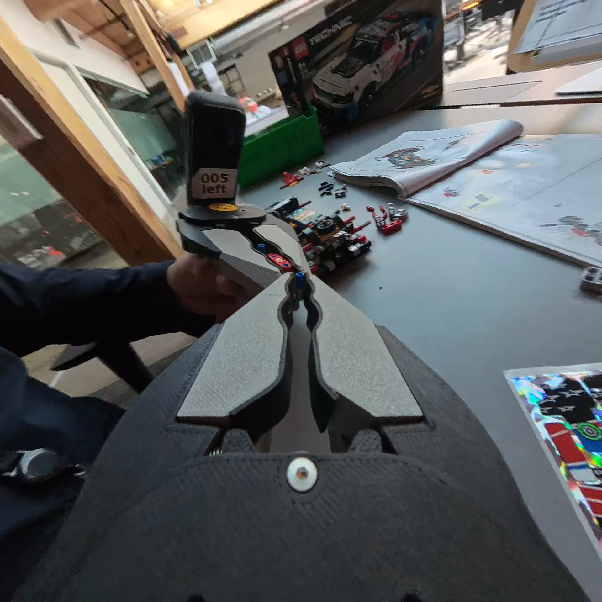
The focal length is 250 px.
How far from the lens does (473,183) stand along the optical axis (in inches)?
12.11

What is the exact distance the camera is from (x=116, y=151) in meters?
4.182

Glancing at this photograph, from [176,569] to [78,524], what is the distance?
0.023 metres

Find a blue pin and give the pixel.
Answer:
(299, 282)

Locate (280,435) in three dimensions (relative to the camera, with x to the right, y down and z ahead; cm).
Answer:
(-1.4, 9.5, 17.9)

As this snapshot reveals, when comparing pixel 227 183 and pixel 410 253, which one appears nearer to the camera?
pixel 227 183

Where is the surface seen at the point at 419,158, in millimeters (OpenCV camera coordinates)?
(192, -231, 410)

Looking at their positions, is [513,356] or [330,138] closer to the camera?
[513,356]

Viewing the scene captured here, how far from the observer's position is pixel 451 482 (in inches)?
2.06

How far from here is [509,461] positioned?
0.415 ft

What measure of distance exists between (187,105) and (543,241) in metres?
0.301

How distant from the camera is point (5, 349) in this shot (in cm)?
28.0

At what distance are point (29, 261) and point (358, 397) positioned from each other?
499.9 centimetres

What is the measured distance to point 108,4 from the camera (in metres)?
4.326

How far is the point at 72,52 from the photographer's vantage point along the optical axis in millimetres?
3936

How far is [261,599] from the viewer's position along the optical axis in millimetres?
36

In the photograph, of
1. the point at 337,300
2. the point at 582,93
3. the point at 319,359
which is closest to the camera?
the point at 319,359

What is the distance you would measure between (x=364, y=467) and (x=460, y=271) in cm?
22.5
